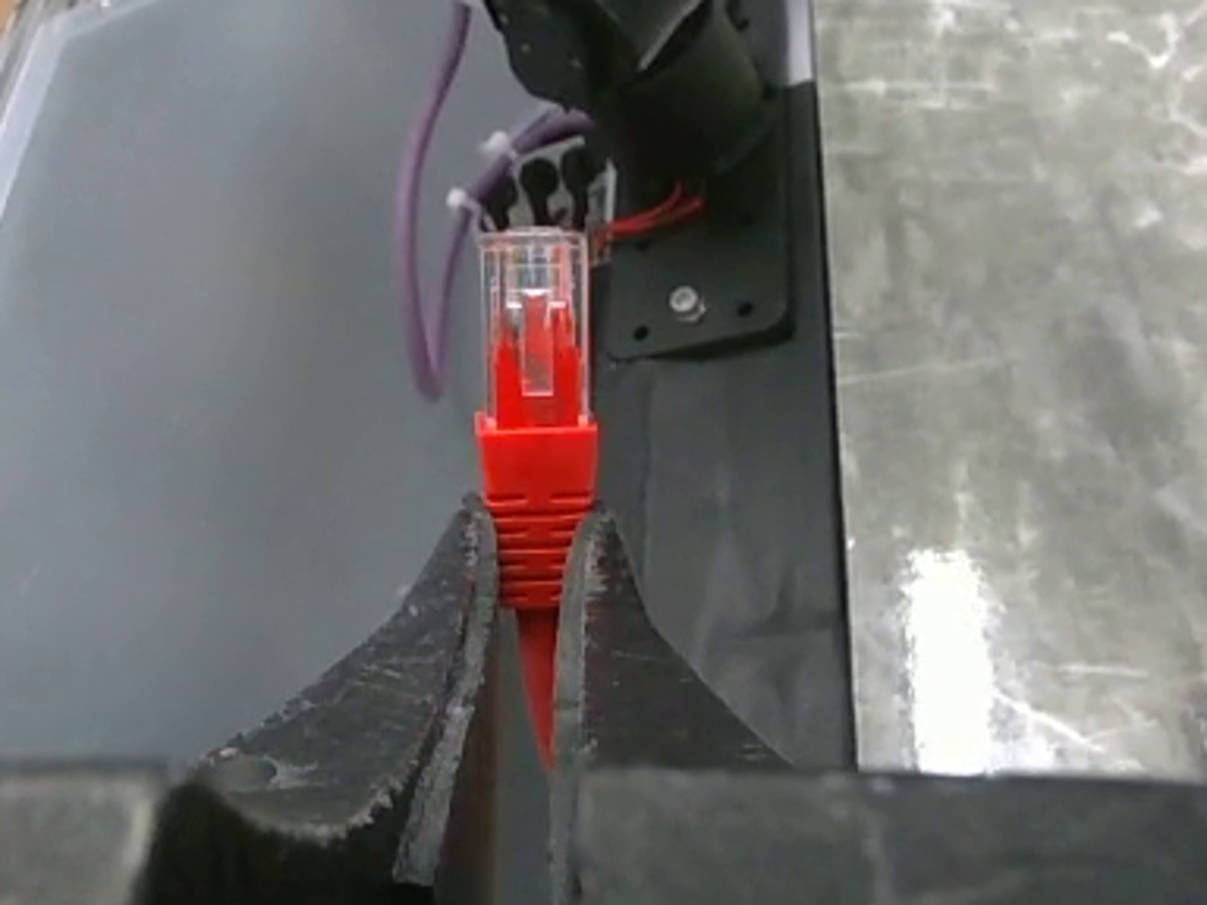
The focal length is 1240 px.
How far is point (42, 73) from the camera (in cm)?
82.0
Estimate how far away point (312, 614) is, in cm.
47.3
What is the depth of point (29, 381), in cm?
64.8
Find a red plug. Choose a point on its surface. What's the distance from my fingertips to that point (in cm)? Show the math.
Where the fingertips would meet: pixel (538, 543), depth ≈ 14.9 cm
Red plug: pixel (535, 428), depth ≈ 13.7 cm
Forward = object depth - fingertip depth = 13.7 - 14.9 = -1.2 cm
Right of the fingertips ≈ 0.0 cm
Down from the fingertips ≈ -1.4 cm
Distance = √(forward² + right² + down²) = √((-1.2)² + 0.0² + (-1.4)²) = 1.8 cm
